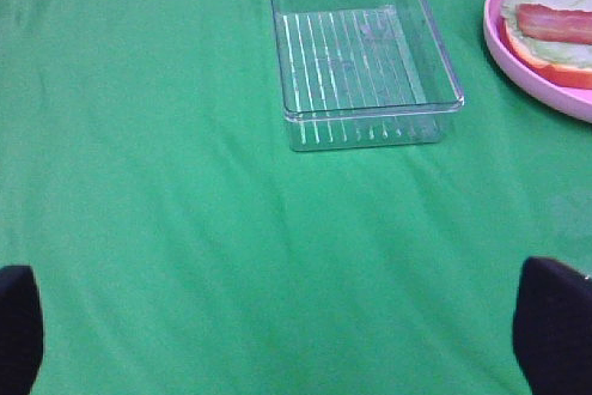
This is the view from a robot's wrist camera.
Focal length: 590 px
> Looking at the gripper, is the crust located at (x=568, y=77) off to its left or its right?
Right, no doubt.
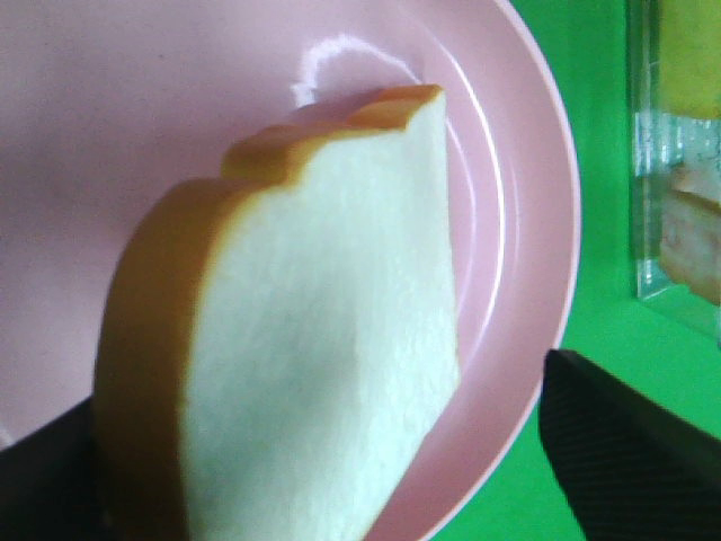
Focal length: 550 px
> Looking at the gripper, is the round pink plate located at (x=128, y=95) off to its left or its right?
Left, no doubt.
